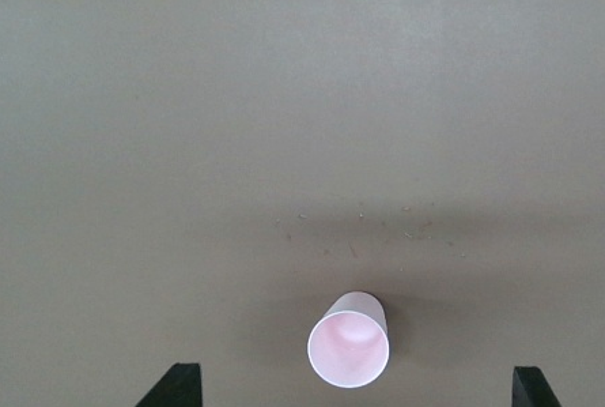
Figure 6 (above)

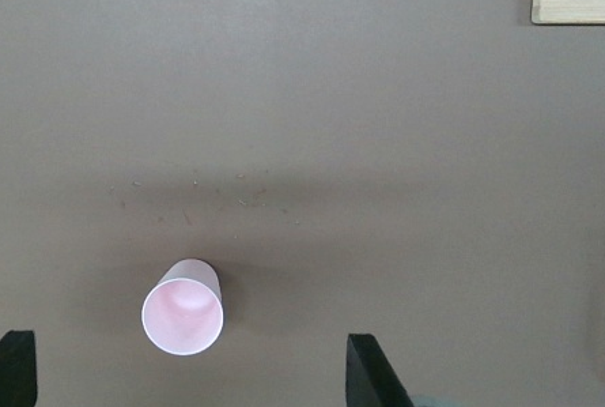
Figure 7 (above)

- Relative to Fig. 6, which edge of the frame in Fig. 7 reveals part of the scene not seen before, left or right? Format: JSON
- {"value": "right"}
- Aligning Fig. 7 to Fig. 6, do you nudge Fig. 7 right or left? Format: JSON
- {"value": "right"}
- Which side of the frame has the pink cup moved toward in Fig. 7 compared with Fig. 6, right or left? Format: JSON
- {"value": "left"}
